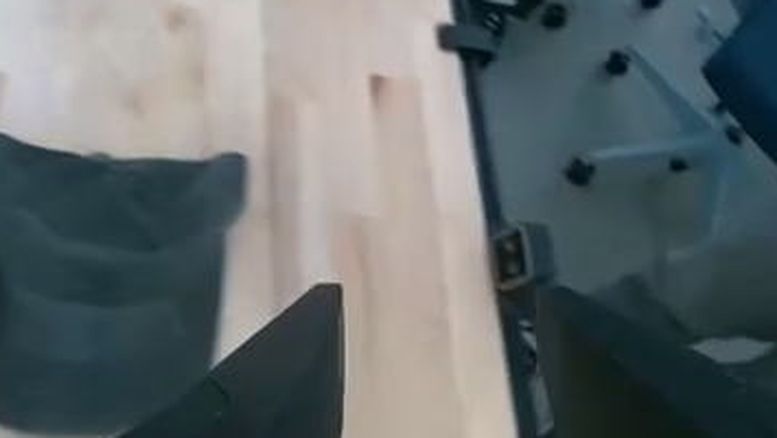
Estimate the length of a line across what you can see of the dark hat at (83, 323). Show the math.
Physical span ≈ 17.9 cm
Endpoints: (74, 432), (98, 158)
Span in the image = √((98 - 74)² + (432 - 158)²) = 275 px
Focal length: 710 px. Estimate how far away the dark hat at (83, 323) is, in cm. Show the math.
Depth = focal length · physical span / span in the image = 710 · 17.9 / 275 = 46.2 cm
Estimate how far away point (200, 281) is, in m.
0.460
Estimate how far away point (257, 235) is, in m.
0.530
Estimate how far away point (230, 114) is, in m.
0.561
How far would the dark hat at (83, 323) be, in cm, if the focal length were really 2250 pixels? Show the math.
Depth = focal length · physical span / span in the image = 2250 · 17.9 / 275 = 146.5 cm
